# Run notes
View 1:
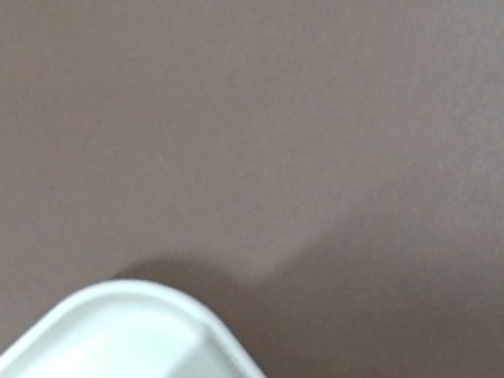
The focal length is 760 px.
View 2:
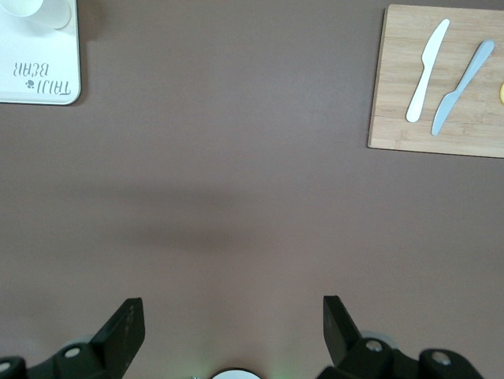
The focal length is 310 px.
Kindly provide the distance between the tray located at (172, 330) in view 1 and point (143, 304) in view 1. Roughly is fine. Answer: That's roughly 11 mm.
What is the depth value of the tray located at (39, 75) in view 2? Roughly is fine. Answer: About 553 mm from the camera.
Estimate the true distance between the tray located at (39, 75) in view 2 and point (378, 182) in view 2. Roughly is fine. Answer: About 655 mm.
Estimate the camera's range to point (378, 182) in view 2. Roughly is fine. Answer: It's 572 mm away.
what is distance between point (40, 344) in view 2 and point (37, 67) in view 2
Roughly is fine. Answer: Best guess: 572 mm.
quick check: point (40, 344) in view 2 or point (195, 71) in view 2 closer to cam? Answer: That's point (195, 71) in view 2.
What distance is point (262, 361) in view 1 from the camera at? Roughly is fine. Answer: It's roughly 207 mm from the lens.
